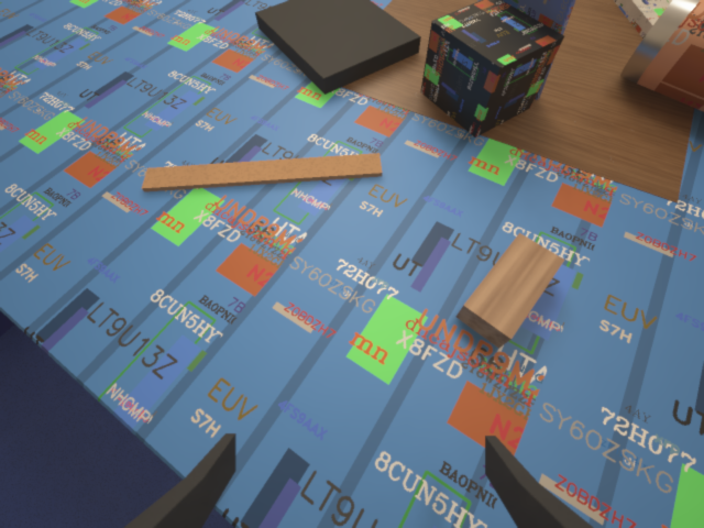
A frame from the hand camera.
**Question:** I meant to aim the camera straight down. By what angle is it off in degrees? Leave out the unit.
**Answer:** 29

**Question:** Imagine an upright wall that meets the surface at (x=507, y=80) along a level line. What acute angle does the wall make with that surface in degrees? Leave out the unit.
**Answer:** 0

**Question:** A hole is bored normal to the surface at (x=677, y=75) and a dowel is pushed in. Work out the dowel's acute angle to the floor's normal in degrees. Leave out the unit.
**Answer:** 83

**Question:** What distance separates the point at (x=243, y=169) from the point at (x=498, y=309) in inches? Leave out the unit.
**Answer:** 8.1

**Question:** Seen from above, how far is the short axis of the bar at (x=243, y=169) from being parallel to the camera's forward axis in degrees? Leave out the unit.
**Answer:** 3

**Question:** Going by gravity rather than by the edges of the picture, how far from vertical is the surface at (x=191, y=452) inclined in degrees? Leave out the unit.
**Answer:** 90

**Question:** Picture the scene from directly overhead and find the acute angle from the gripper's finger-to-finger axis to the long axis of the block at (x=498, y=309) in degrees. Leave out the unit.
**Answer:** 49

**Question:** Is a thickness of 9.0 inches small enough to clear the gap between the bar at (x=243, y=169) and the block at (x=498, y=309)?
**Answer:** No

